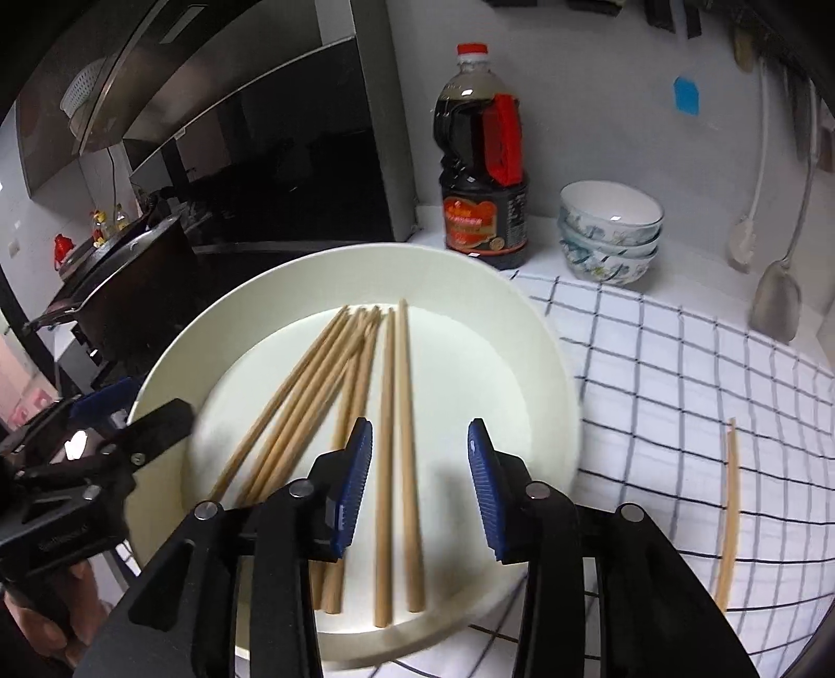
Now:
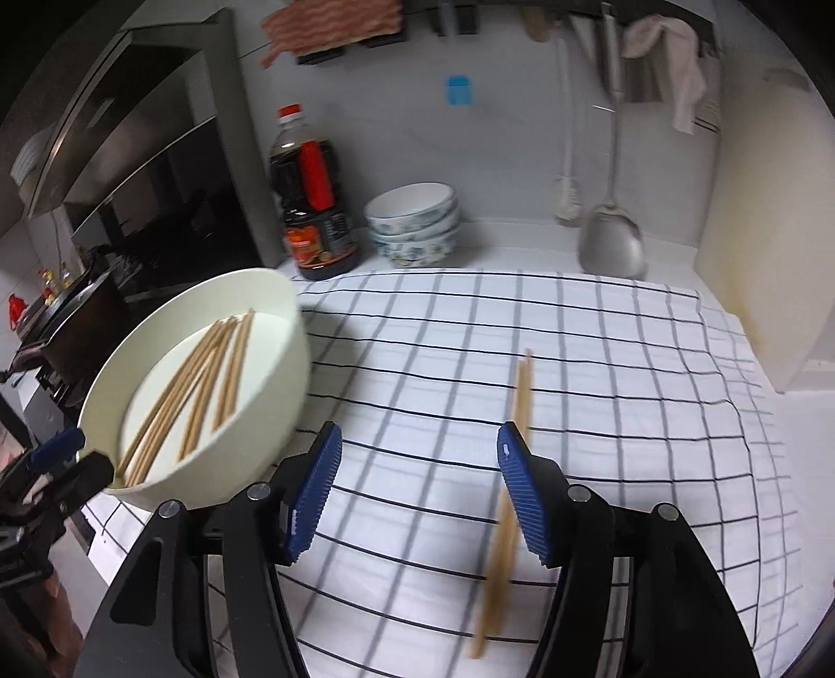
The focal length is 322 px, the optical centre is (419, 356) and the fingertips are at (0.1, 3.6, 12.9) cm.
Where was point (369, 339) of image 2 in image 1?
[581, 377]
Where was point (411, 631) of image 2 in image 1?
out of view
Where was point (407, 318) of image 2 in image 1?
[615, 354]
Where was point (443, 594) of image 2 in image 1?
out of view
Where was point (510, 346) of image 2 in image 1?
[716, 411]
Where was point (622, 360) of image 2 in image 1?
[790, 439]
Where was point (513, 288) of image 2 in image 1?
[711, 338]
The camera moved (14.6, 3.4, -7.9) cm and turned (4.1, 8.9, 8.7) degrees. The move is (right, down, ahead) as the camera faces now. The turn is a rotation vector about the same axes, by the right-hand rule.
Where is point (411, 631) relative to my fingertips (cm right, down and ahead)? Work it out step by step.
Match in image 1: out of view, so can't triangulate
Depth ~ 13.7 cm
Right of the camera ~ -0.5 cm
Down from the camera ~ 16.2 cm
Offset = (right, down, depth) - fingertips = (-0.5, 16.2, 13.7) - (0.1, 3.6, 12.9) = (-0.6, 12.6, 0.8) cm
Would closing now pinch that exact spot? no
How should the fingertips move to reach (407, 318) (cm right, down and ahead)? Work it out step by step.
Match in image 1: (615, 354)
Lens distortion: too large to triangulate
Depth ~ 34.8 cm
Right of the camera = (x - centre x) * depth / focal length = (407 - 419) * 34.8 / 322 = -1.3 cm
Down from the camera = (y - centre y) * depth / focal length = (318 - 356) * 34.8 / 322 = -4.1 cm
Offset = (right, down, depth) - fingertips = (-1.3, -4.1, 34.8) - (0.1, 3.6, 12.9) = (-1.4, -7.7, 21.9) cm
Would closing now pinch that exact spot? no
